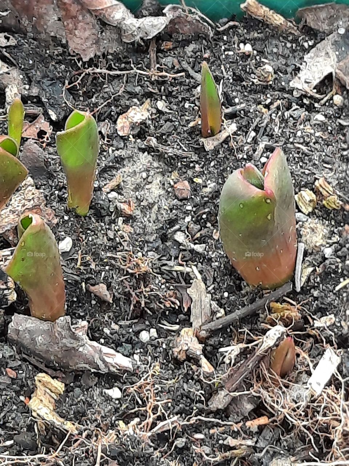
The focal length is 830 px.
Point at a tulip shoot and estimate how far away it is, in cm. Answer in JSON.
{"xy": [38, 268], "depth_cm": 31.8}
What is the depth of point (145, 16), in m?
0.436
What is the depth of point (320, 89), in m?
0.426
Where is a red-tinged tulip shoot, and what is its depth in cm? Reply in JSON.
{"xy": [260, 222], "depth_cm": 31.7}
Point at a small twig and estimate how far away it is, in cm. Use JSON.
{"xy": [123, 73], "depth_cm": 43.1}
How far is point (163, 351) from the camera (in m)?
0.345
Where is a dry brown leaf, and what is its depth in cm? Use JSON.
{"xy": [48, 402], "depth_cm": 33.0}
